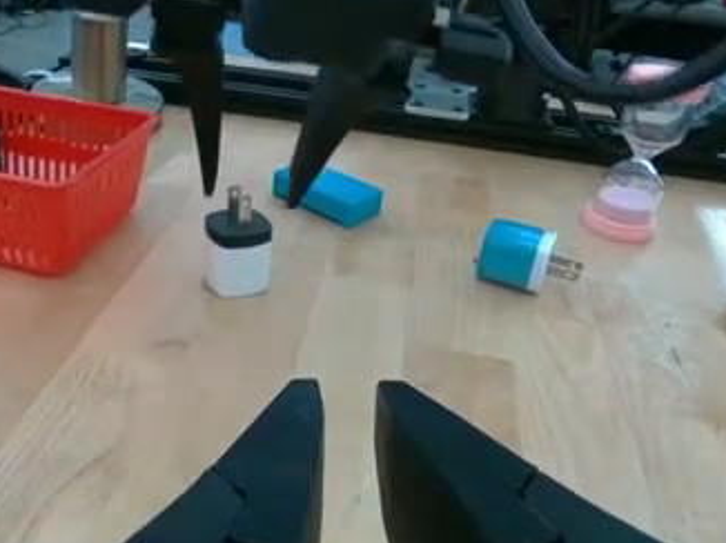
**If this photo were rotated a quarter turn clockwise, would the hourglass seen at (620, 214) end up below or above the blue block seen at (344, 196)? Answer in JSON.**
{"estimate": "below"}

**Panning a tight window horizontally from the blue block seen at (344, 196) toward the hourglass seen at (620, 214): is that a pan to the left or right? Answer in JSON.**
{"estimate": "right"}

